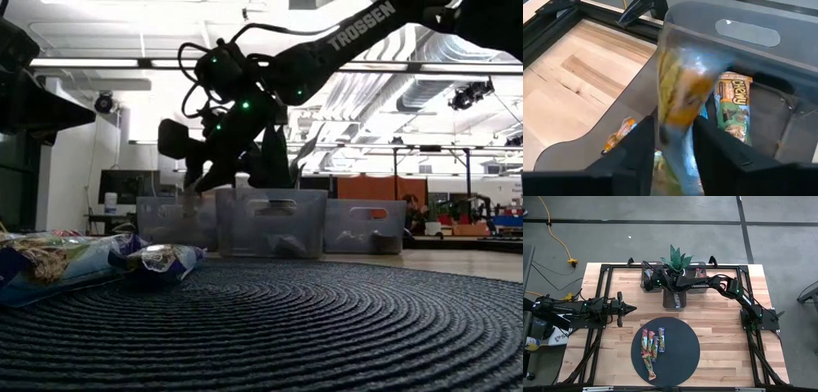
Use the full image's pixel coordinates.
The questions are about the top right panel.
The straight-line distance between the gripper tips and the green-wrapped bar at (734, 110) is 10 cm.
In the photo, the translucent bin at (810, 45) is found to the right of the gripper.
Seen from the camera, the translucent bin at (810, 45) lies at a depth of 16 cm.
On the wrist cam picture, the translucent bin at (810, 45) is away from where the fingers aim, vertically, by 3 cm up.
